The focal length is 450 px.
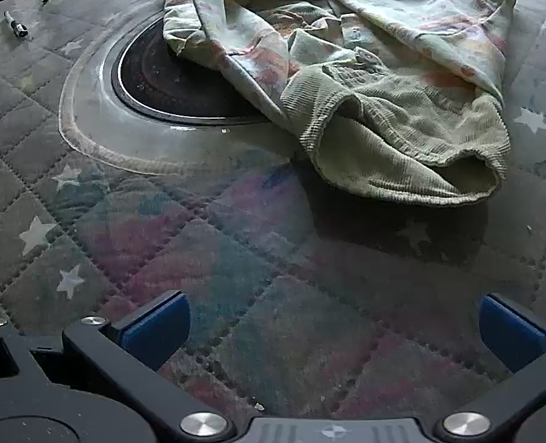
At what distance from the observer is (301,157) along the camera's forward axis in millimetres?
236

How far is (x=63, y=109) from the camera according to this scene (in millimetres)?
302

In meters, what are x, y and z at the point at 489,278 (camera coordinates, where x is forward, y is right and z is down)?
(0.172, 0.090, 0.025)

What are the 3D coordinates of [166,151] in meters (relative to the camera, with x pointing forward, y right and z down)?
(0.255, -0.062, -0.040)

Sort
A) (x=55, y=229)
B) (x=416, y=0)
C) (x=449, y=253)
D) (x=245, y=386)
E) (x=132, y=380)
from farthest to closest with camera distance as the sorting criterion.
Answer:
(x=416, y=0)
(x=55, y=229)
(x=449, y=253)
(x=245, y=386)
(x=132, y=380)

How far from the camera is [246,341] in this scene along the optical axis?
0.17 metres

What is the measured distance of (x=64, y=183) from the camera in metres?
0.25

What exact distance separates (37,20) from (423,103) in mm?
469

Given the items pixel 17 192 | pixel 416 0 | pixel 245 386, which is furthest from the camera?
pixel 416 0

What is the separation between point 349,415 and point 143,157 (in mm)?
182

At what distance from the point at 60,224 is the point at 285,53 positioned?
0.552 ft

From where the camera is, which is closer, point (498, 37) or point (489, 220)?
point (489, 220)

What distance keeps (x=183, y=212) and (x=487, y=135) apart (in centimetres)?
15.2

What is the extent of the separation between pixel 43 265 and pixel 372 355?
0.532 ft

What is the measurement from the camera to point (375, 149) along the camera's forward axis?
19.7 cm

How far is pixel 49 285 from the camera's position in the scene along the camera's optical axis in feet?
0.65

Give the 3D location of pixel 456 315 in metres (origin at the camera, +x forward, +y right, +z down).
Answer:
(0.164, 0.071, 0.038)

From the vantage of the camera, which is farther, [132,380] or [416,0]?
[416,0]

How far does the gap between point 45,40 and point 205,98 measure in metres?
0.25

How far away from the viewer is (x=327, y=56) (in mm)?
280

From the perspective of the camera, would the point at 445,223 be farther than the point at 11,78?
No

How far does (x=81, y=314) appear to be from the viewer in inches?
7.35

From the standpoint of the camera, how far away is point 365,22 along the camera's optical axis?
1.027 ft
